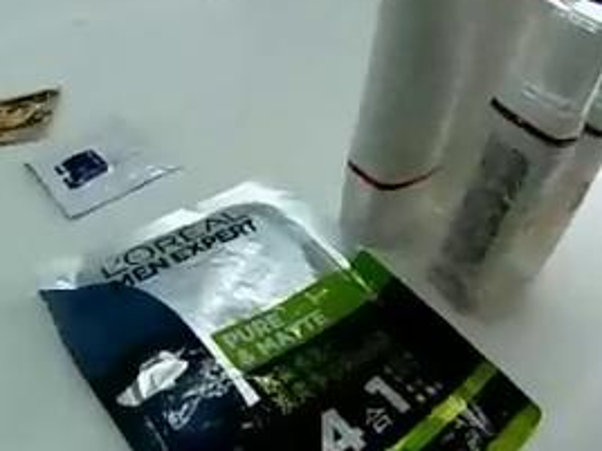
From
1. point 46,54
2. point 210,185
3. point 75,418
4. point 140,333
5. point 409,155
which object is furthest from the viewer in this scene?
point 46,54

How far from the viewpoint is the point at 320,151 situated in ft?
0.84

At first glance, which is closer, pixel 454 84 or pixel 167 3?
pixel 454 84

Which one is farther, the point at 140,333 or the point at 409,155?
the point at 409,155

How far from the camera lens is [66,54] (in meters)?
0.34

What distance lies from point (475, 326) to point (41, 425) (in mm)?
163

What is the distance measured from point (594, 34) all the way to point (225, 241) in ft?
0.51

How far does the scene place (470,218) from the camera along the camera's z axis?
162 mm

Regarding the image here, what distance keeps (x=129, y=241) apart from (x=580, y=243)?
0.23m

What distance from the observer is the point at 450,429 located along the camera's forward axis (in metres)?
0.14

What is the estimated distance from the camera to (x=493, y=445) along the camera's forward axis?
0.14 m

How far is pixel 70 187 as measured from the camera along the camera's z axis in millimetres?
210

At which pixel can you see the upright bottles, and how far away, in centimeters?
(504, 162), 14.2 centimeters

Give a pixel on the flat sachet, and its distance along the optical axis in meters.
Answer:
(286,384), 0.144 meters

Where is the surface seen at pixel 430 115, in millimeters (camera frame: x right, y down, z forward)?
(47, -40, 165)

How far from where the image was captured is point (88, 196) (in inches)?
8.16

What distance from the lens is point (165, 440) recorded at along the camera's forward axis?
0.409 ft

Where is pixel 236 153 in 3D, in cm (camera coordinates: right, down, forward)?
(-3.3, -3.8, 24.6)

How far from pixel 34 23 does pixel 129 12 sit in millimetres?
101
